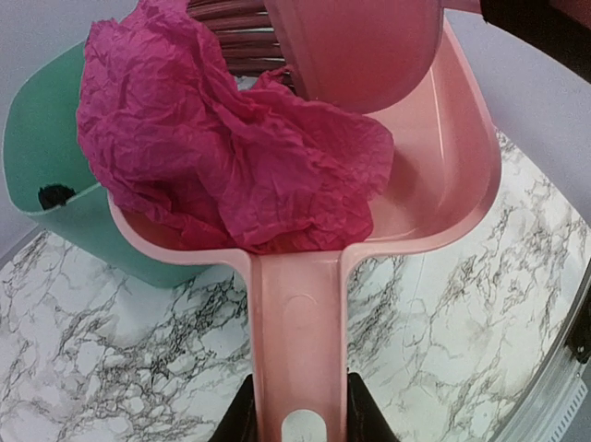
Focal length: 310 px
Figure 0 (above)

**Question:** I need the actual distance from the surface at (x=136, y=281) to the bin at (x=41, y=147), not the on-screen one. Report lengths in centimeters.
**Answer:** 22.5 centimeters

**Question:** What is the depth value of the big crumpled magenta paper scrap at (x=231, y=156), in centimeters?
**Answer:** 7.7 centimeters

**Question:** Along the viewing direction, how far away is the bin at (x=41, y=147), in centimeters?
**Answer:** 23.8 centimeters

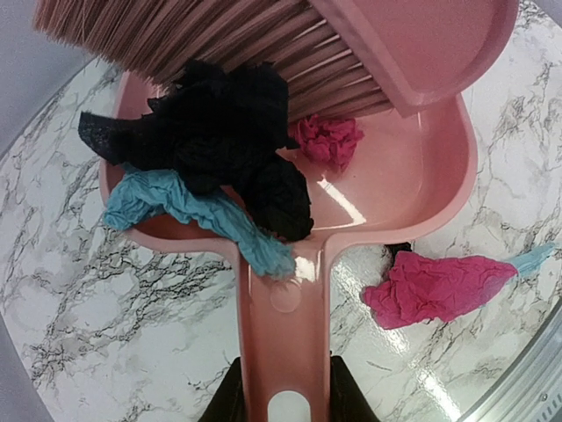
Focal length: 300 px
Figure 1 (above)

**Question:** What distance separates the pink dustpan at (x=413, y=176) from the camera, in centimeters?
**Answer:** 11.2 centimeters

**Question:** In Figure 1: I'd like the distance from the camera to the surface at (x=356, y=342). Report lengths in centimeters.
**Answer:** 26.3 centimeters

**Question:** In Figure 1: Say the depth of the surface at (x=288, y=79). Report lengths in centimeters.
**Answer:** 8.0 centimeters

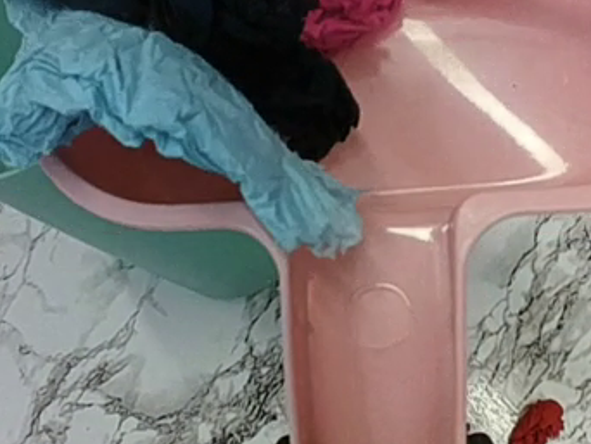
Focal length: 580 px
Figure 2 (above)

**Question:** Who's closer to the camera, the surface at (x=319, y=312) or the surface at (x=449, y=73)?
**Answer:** the surface at (x=319, y=312)

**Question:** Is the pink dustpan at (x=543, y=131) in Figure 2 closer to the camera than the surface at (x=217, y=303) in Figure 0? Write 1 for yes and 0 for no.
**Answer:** 1

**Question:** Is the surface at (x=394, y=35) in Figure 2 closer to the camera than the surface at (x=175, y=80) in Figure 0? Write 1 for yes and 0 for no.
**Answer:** 0

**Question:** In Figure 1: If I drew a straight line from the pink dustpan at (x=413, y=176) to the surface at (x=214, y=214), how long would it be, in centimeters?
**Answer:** 8.0 centimeters

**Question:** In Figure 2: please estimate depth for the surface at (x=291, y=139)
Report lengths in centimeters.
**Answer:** 10.2 centimeters

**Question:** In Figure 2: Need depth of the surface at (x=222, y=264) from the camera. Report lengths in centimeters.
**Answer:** 33.1 centimeters

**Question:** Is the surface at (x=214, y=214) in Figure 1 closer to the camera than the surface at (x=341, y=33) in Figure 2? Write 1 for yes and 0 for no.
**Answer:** 1

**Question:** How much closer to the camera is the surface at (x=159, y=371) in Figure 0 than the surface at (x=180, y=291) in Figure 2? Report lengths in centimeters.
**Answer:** 9.2 centimeters

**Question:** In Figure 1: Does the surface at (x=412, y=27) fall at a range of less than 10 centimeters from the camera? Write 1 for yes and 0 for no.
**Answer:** 1

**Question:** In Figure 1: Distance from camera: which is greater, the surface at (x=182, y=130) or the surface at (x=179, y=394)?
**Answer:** the surface at (x=179, y=394)

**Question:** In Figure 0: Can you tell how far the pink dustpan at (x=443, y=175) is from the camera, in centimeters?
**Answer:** 11.2 centimeters

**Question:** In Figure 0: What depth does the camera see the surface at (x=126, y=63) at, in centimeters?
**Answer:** 6.5 centimeters

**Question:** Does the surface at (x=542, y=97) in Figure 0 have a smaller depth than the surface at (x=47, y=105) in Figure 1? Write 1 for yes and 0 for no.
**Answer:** 0

